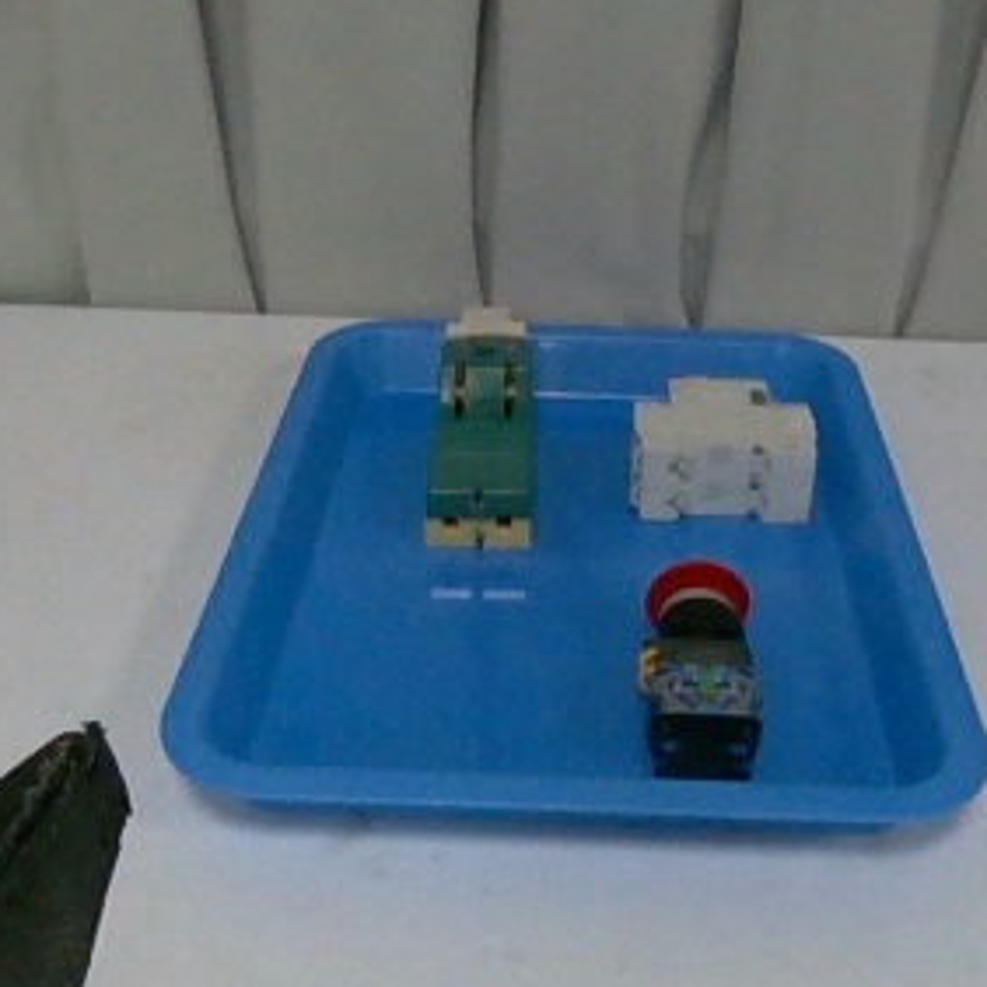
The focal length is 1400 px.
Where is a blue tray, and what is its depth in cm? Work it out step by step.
Pixel: (372, 666)
Opposite edges: (224, 562), (934, 587)
Size in pixels = √((934 - 224)² + (587 - 562)²) = 710 px
Actual size ≈ 26.0 cm
Depth = focal length × actual size / size in pixels = 1400 × 26.0 / 710 = 51.3 cm
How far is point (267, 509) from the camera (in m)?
0.545
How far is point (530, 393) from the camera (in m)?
0.622
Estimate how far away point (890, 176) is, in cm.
68.9
